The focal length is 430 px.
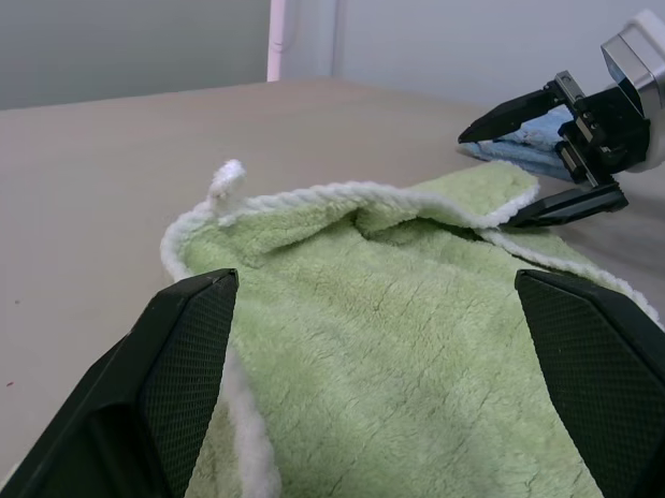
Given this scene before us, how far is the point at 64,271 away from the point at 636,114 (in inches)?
13.17

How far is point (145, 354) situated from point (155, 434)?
0.012m

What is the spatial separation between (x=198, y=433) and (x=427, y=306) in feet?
0.429

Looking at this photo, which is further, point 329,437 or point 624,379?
point 329,437

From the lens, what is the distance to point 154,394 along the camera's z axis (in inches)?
2.40

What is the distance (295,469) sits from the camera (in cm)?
12.5

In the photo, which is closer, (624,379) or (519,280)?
(624,379)

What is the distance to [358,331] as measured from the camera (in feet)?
0.582

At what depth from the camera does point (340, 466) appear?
126 mm

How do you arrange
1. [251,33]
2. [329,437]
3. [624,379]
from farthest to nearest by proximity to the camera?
[251,33], [329,437], [624,379]

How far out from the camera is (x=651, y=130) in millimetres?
246

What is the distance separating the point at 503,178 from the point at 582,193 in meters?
0.052

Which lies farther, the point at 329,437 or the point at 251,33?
the point at 251,33

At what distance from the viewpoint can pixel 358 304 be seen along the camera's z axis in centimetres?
19.1

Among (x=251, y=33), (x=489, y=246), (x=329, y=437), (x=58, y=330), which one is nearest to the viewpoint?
(x=329, y=437)

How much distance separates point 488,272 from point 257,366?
133mm

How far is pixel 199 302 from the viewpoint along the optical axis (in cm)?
7.9

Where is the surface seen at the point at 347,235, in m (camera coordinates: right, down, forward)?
(0.009, -0.007, 0.233)

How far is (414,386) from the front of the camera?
0.506ft

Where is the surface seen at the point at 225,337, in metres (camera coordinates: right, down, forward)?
(-0.024, 0.020, 0.093)

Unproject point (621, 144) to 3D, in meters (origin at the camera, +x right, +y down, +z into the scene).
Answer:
(0.180, -0.065, 0.258)

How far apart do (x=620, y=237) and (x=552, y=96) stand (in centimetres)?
11.0

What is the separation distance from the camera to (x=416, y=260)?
0.730 ft
